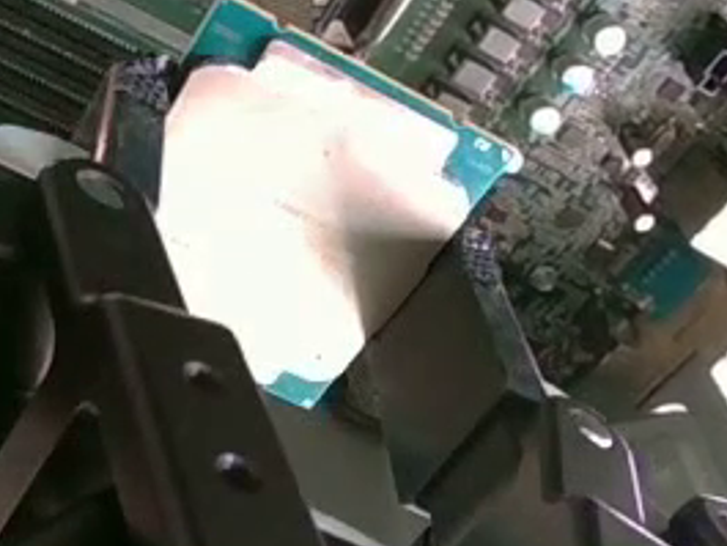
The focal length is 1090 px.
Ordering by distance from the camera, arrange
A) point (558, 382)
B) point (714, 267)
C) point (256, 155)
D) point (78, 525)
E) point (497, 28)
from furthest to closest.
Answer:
point (558, 382), point (714, 267), point (497, 28), point (256, 155), point (78, 525)

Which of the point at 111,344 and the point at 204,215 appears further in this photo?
the point at 204,215

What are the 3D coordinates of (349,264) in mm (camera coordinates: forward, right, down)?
(155, -2, -1)

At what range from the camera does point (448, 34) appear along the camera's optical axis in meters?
0.287

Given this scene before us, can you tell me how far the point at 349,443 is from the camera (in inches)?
11.83

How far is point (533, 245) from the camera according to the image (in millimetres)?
329

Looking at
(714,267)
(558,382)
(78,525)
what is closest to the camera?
(78,525)

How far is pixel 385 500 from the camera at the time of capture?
29.0 cm

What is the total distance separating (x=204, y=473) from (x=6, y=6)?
0.730 ft

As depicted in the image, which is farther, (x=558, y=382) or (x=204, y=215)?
(x=558, y=382)

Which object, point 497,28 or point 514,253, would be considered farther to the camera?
point 514,253

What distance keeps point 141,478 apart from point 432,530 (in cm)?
6.5

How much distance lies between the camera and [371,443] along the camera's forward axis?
1.000ft

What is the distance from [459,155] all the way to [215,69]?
3.5cm

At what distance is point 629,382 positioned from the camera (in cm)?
33.1

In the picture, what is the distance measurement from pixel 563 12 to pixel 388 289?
0.153 metres

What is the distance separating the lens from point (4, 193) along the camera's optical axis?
0.108 metres

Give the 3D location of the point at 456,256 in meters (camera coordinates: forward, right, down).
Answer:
(0.154, 0.013, -0.002)

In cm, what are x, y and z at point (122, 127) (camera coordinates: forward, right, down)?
(12.6, -2.9, -1.7)

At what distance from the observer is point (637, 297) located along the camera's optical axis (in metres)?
0.339

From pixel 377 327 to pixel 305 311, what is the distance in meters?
0.011

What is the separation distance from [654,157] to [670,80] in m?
0.023

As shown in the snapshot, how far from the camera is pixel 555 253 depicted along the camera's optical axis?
331 mm
